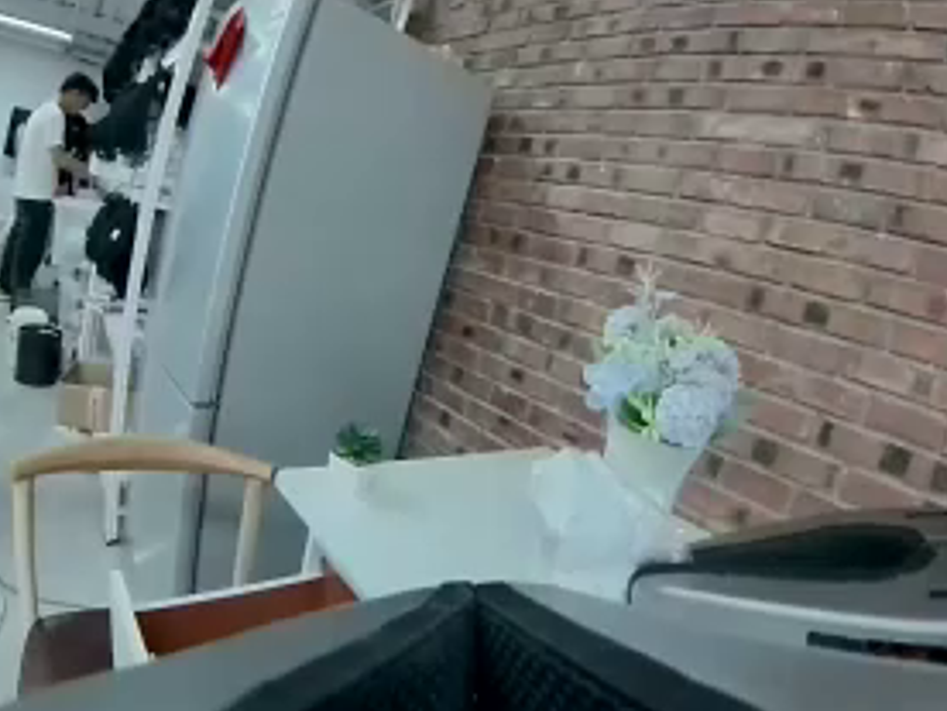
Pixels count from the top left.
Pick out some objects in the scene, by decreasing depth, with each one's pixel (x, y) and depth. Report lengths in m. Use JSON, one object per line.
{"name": "black trash bin", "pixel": [39, 348], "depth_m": 2.104}
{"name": "cardboard box", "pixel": [84, 389], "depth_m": 1.505}
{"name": "black backpack", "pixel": [111, 228], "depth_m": 1.234}
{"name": "small green potted plant", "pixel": [355, 451], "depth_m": 0.638}
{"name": "wooden chair", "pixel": [121, 637], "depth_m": 0.451}
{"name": "white flower vase", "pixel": [657, 472], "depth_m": 0.354}

